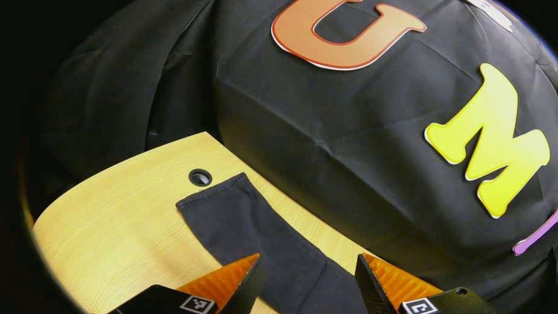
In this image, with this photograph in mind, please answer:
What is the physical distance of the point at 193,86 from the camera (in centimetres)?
54.2

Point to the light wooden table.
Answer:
[114,239]

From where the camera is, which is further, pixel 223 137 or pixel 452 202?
pixel 223 137

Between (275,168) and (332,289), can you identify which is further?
(275,168)

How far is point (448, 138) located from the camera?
26.8 centimetres

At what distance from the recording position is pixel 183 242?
27.4cm

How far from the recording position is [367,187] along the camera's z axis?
381mm

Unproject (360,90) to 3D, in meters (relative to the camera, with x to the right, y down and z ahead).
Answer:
(0.152, -0.156, 0.340)

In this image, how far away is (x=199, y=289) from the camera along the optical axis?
0.077 m

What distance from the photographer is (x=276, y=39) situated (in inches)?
14.89

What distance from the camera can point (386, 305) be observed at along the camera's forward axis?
0.175 ft

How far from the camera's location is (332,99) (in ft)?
1.216

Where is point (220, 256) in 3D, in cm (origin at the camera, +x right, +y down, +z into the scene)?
(-11.0, 18.6, 28.1)

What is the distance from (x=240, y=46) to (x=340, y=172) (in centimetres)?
43.7

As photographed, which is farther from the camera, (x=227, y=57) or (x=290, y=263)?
(x=227, y=57)

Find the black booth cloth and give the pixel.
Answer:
(355, 142)

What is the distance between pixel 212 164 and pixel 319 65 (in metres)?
0.359

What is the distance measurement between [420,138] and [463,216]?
9.82 inches

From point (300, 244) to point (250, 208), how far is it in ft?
0.465
